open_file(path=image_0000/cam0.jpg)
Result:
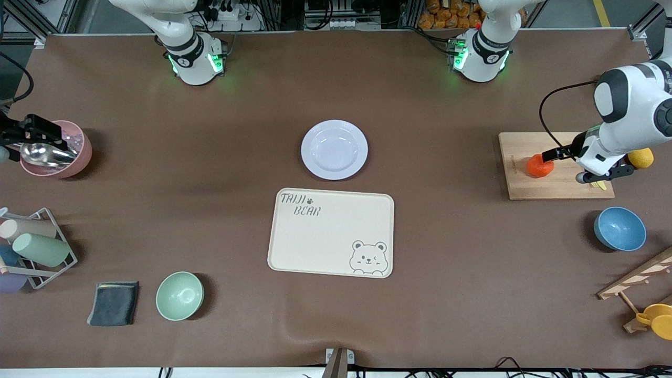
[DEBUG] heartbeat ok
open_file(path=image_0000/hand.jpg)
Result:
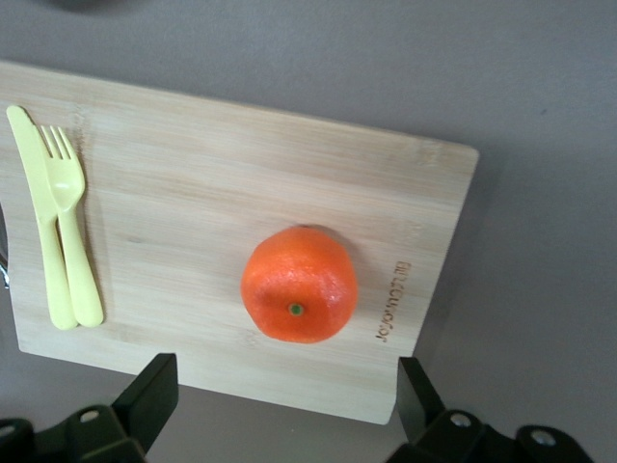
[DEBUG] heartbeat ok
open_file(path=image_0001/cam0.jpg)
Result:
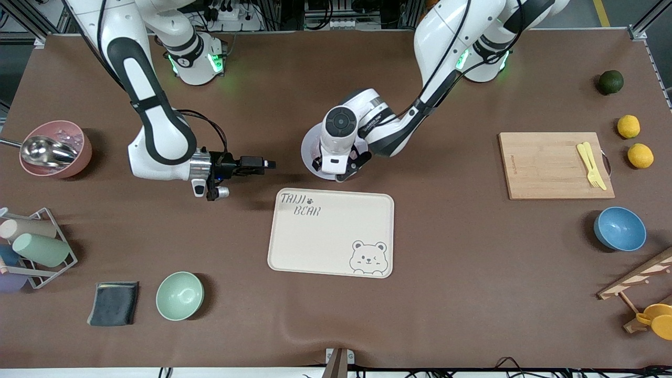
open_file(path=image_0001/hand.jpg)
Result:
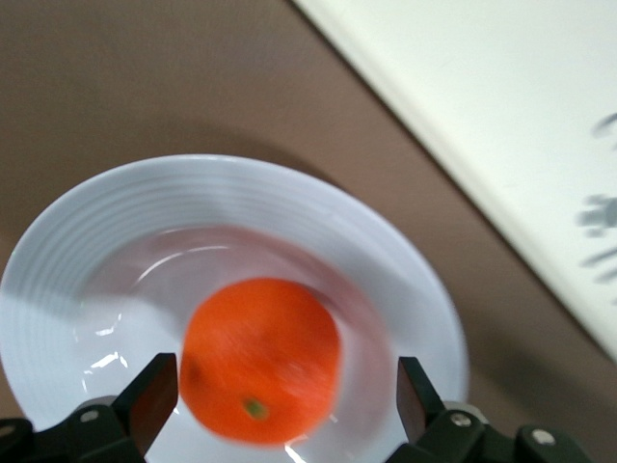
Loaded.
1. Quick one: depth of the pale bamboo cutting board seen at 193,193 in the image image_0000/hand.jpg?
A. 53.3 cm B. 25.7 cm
B
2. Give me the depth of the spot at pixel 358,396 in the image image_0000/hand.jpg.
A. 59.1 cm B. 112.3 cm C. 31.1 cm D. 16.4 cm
C
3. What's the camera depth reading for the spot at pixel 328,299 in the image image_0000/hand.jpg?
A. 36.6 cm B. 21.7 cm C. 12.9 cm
B
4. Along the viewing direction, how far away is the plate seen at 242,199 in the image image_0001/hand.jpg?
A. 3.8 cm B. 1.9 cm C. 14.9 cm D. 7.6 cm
C
